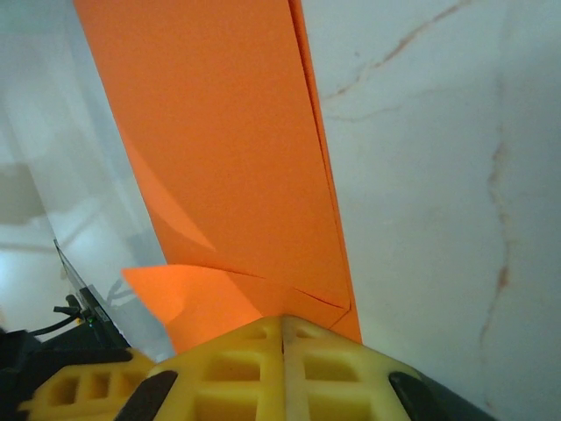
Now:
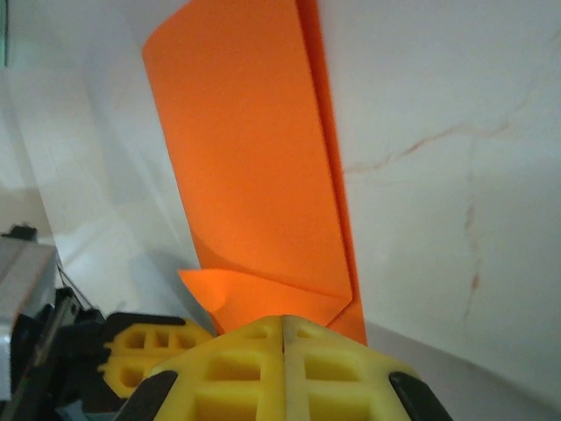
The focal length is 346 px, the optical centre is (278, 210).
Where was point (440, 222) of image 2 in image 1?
[444, 176]
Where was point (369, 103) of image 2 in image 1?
out of view
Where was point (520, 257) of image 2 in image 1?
out of view
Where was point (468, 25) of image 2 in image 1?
out of view
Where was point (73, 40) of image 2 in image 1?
out of view
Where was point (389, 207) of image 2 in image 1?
[364, 157]
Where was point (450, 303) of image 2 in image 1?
[459, 309]
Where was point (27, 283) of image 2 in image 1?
out of view
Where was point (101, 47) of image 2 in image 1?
out of view
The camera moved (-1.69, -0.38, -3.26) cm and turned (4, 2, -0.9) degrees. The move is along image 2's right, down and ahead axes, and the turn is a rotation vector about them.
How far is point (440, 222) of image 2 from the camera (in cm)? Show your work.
In image 1: (444, 176)
Lens distortion: small
Corrected for the turn = (444, 176) rotated by (-4, -2, 0.9) degrees = (429, 203)
Shift in y = 203 − 222 = -19 px
Pixels from centre = 203 − 210 = -7 px
Depth = (focal length × move down − pixels from centre × move ahead) / shift = (346 × (-0.38) − (-7) × (-3.26)) / (-19) = (-131.48 − 22.82) / (-19) = -154.3 / (-19) = 8.1 cm
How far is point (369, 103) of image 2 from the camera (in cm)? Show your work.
In image 1: out of view, so can't triangulate
Estimated depth ≈ 8.7 cm
